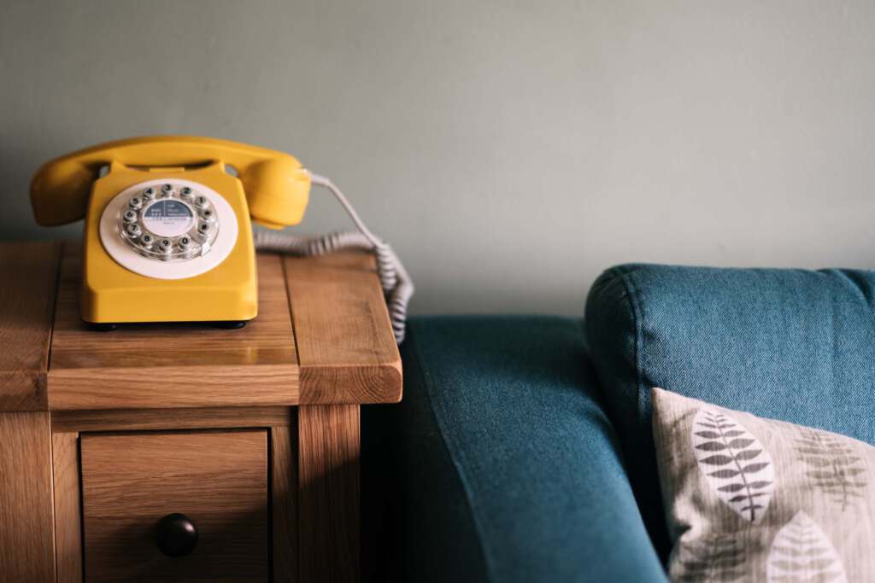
Q: What distance is the telephone base near (187, 323) from the camera at? [centimeters] Tell me briefly.
A: Roughly 119.2 cm from the viewpoint.
